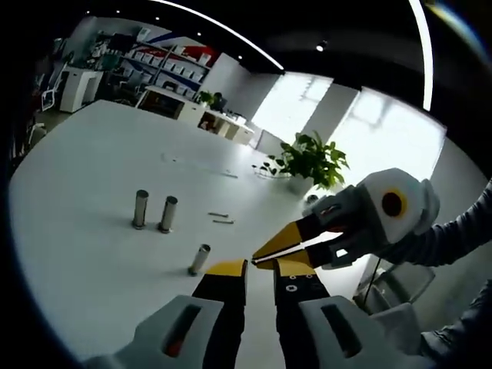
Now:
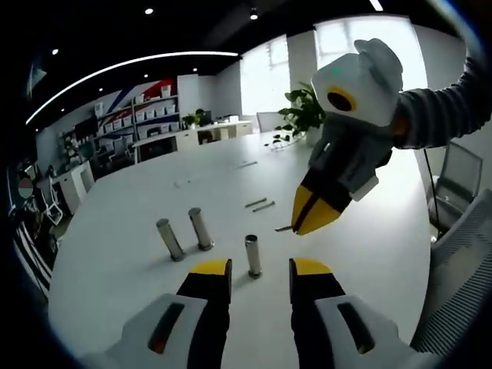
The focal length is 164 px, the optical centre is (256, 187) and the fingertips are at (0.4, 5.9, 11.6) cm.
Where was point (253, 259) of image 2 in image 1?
[198, 263]
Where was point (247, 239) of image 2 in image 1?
[203, 247]
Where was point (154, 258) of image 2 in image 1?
[117, 216]
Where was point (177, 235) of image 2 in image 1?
[146, 208]
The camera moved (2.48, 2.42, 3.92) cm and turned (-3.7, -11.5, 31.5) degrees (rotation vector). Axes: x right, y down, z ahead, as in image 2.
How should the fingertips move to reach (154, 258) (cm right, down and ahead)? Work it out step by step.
Same point in image 1: (117, 216)
Lens distortion: too large to triangulate
Depth by eye ≈ 19.8 cm
Right of the camera ≈ -15.6 cm
Down from the camera ≈ 10.9 cm
Offset = (right, down, depth) − fingertips = (-15.6, 10.9, 19.8) − (0.4, 5.9, 11.6) = (-16.0, 5.0, 8.2) cm
Between the fingers? no
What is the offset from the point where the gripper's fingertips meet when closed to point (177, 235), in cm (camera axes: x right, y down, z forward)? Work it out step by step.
Same point in image 1: (146, 208)
Lens distortion: too large to triangulate
Depth by eye ≈ 25.0 cm
Right of the camera ≈ -13.7 cm
Down from the camera ≈ 8.3 cm
Offset = (right, down, depth) − fingertips = (-13.7, 8.3, 25.0) − (0.4, 5.9, 11.6) = (-14.1, 2.4, 13.4) cm
Between the fingers? no
